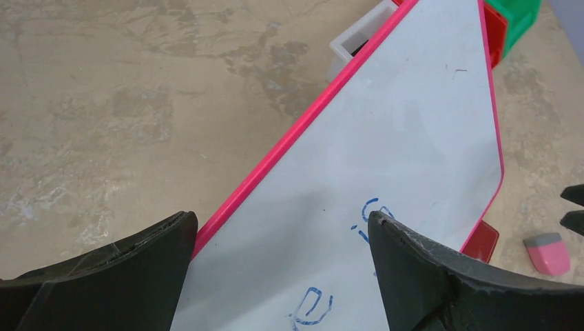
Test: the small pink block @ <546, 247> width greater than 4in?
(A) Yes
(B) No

B

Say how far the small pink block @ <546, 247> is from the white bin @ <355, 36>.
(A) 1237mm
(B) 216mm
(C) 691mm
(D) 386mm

D

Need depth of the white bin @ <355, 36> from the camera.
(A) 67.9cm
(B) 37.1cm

B

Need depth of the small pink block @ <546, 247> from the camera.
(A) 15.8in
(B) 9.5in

A

